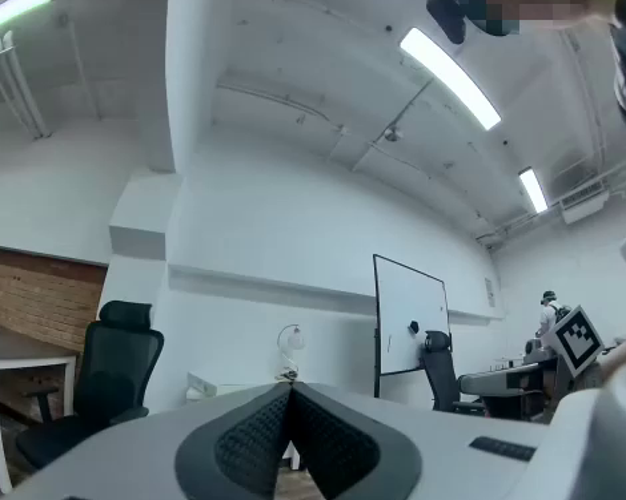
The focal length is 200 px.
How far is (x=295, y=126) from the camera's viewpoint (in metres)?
2.12

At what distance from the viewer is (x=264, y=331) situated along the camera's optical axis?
1.42m

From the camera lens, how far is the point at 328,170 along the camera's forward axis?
2.37 m

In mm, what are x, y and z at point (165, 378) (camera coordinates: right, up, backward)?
(-986, -849, -964)

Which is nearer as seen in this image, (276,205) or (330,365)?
(330,365)

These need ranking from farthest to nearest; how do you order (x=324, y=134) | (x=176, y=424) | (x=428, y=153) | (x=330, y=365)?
(x=428, y=153) > (x=324, y=134) > (x=330, y=365) > (x=176, y=424)

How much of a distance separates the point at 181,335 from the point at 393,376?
6.606ft

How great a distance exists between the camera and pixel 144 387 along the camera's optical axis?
0.65m

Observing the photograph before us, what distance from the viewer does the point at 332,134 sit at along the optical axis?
2202 mm

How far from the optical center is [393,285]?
160.5cm

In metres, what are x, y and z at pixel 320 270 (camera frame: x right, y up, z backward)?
(0.064, -0.174, -1.706)

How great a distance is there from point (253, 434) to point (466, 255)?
4387 millimetres

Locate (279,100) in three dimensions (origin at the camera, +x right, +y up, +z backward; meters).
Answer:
(-0.302, 1.535, -1.831)

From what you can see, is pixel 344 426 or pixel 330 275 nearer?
pixel 344 426

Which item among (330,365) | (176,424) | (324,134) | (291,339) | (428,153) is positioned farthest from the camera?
(428,153)

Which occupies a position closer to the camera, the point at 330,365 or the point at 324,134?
the point at 330,365

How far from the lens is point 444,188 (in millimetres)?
2853

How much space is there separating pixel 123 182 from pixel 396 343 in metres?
2.61

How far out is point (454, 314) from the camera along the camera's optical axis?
2.55m

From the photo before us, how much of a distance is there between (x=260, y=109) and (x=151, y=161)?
125.7cm

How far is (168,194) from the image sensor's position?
1.21m

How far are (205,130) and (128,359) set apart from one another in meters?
2.16

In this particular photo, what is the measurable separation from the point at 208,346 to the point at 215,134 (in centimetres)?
206.6
